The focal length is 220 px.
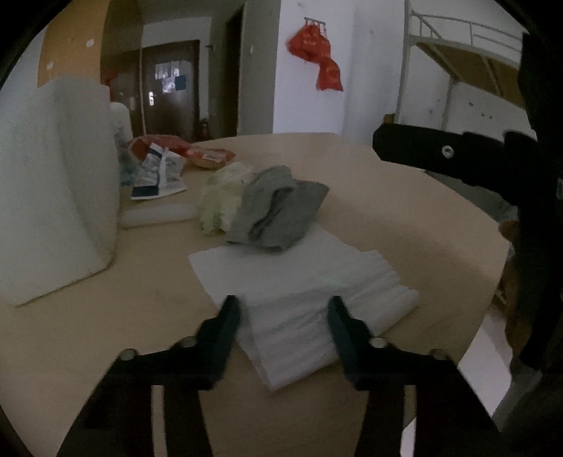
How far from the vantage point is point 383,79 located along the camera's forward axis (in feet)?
5.199

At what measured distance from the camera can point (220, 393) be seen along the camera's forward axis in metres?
0.085

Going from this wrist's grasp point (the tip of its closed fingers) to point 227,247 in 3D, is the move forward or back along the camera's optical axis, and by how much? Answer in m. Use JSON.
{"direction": "forward", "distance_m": 0.038}

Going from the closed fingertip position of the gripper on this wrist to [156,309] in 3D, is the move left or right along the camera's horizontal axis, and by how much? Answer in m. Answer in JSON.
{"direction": "left", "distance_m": 0.082}

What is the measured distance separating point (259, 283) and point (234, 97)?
8.305ft

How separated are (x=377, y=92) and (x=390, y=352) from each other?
2.442 meters

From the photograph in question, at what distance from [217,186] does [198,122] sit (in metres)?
3.981

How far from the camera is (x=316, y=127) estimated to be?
1658mm

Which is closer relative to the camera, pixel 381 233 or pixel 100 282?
pixel 100 282

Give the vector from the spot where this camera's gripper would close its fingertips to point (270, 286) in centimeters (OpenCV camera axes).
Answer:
(-0.8, -0.7, 1.0)

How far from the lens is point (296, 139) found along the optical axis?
48.9cm

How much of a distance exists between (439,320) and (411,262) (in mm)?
61

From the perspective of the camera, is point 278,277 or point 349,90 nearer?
point 278,277

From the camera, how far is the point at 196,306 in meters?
0.125

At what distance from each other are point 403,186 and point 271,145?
276 mm

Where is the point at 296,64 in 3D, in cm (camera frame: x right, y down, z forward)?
(10.6, -136.3, 122.1)

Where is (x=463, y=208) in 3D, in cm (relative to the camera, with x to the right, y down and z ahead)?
(32.0, -6.4, 28.1)

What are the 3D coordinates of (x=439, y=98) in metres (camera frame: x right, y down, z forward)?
(1.655, -1.546, 1.433)

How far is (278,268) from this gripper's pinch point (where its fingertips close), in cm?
3.0

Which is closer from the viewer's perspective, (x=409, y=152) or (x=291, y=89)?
(x=409, y=152)

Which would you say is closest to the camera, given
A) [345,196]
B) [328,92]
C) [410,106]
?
[345,196]

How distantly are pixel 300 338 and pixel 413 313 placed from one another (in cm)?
8.4

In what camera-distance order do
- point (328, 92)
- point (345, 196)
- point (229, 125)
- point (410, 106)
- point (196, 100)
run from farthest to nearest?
1. point (196, 100)
2. point (229, 125)
3. point (410, 106)
4. point (328, 92)
5. point (345, 196)

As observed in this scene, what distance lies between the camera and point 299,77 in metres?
1.302

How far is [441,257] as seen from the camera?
175 mm

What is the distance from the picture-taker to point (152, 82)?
232.9 centimetres

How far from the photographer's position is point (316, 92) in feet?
4.730
